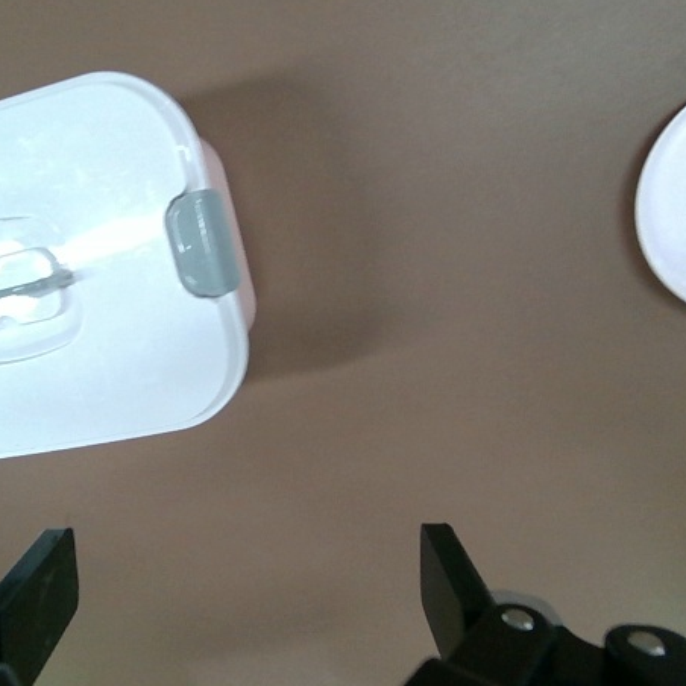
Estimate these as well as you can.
Which one, up or down in the camera frame, makes the tool point straight at the white lidded box at (25,322)?
up
Camera view: the white lidded box at (25,322) left or right of the gripper?
left
Depth estimate for the white lidded box at (25,322), please.
about 0.410 m
